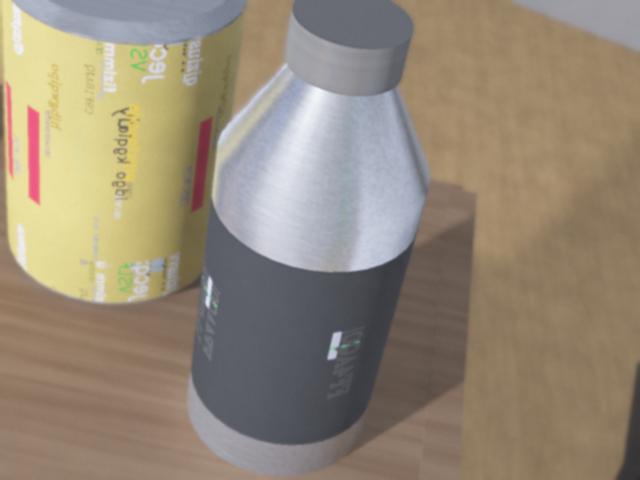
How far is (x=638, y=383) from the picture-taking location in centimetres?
99.6

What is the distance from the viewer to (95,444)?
32.9cm

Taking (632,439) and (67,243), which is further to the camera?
(632,439)

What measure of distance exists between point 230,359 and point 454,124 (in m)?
2.418

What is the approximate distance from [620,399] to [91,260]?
1822 mm

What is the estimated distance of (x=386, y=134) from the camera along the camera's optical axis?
10.61 inches

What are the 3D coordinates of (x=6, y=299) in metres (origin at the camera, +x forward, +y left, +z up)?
(0.369, 0.106, -0.020)

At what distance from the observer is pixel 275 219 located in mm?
270

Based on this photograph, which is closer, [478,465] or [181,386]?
[181,386]

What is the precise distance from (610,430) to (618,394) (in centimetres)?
9.8

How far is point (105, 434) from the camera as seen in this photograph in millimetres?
333

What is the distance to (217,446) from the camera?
1.087 feet

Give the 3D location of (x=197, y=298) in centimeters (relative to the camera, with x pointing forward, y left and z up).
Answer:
(38.4, 4.3, -2.1)

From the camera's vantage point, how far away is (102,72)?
31.1 cm

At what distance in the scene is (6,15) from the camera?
322 millimetres

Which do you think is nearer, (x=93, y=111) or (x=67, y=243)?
(x=93, y=111)

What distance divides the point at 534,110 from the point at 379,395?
251.2 cm
